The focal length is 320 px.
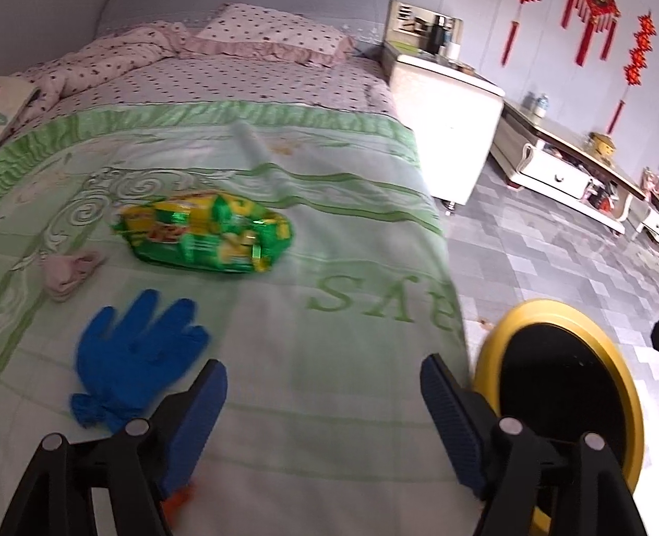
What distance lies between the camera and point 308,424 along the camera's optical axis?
0.214 metres

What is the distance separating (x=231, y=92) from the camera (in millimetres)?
816

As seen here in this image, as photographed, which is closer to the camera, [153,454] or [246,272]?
[153,454]

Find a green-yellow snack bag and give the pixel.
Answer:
(208, 233)

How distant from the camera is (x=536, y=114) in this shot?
5.928 ft

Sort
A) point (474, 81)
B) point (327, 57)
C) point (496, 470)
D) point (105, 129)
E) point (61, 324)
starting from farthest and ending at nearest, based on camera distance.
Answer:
point (327, 57) > point (474, 81) > point (105, 129) > point (61, 324) > point (496, 470)

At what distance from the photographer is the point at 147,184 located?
1.365ft

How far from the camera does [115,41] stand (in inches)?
41.89

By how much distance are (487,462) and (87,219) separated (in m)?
0.482

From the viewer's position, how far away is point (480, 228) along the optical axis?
1344mm

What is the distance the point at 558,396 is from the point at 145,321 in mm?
461

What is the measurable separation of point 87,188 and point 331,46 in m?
1.313

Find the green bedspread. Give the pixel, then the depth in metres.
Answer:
[312,248], 0.349 metres

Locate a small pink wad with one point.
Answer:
[70,272]

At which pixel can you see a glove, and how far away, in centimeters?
[140,358], 22.2 centimeters

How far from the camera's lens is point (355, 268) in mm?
333

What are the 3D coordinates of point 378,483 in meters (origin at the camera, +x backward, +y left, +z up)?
(-0.186, -0.035, -0.150)

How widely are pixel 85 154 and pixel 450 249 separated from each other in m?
1.193

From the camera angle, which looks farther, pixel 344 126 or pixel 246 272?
pixel 344 126

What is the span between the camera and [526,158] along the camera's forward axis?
1.615 metres

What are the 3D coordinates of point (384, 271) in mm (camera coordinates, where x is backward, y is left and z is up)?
(-335, -58, -4)
